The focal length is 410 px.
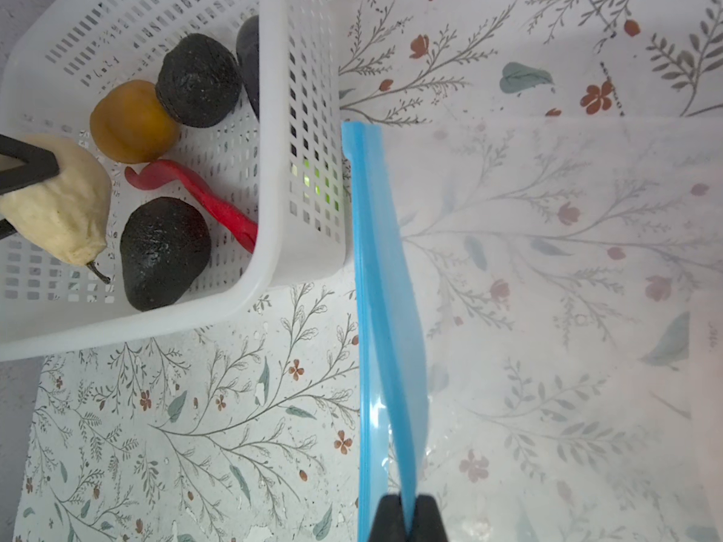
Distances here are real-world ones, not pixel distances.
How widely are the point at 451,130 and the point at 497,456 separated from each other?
0.610 ft

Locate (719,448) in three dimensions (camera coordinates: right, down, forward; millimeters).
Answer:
(157, 73, 157)

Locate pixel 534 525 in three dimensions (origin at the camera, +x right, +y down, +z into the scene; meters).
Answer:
(0.090, 0.124, 0.196)

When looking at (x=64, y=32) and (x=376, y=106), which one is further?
(x=64, y=32)

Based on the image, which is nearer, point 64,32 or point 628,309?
point 628,309

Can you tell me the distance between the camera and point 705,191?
6.81 inches

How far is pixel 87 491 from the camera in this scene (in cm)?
44.8

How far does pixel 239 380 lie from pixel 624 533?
0.913ft

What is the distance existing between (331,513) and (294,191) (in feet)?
0.654

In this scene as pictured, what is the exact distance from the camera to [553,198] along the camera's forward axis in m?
0.214

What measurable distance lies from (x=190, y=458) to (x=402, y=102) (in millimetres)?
321

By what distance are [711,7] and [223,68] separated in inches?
12.60

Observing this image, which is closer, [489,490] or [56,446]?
[489,490]

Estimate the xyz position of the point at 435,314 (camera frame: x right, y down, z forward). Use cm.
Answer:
(4.7, 2.5, 24.6)

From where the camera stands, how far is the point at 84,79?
420 mm

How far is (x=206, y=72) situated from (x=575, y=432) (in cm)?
34.6

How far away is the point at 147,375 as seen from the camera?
0.415 metres

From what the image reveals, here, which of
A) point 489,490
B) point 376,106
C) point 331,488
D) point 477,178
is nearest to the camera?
point 489,490

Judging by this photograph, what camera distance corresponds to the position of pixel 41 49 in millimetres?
396

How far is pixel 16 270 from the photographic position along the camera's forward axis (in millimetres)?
396

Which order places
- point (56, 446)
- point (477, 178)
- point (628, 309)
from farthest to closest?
1. point (56, 446)
2. point (477, 178)
3. point (628, 309)

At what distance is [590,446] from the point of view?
0.186 metres

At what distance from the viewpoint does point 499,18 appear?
0.249m
